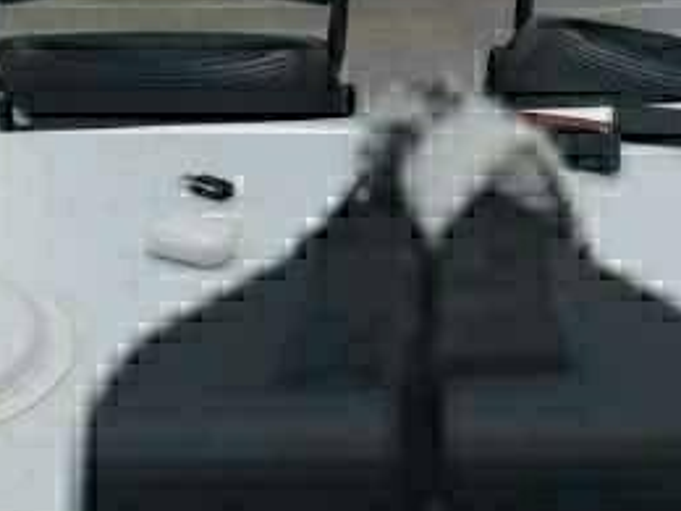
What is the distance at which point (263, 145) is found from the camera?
1.238m

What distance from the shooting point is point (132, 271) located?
106.0cm

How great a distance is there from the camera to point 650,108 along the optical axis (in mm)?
1320

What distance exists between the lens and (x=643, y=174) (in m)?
1.228

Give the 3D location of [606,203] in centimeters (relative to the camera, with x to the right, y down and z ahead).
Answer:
(18.7, -3.7, 118.1)

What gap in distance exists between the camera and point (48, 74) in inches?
82.96

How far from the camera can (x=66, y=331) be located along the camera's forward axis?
3.238 feet

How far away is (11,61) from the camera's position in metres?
2.134

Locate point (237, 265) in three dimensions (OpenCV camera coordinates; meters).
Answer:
(-0.064, 0.006, 1.067)

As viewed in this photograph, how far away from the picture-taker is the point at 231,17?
373.3cm

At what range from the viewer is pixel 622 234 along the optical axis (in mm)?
1139
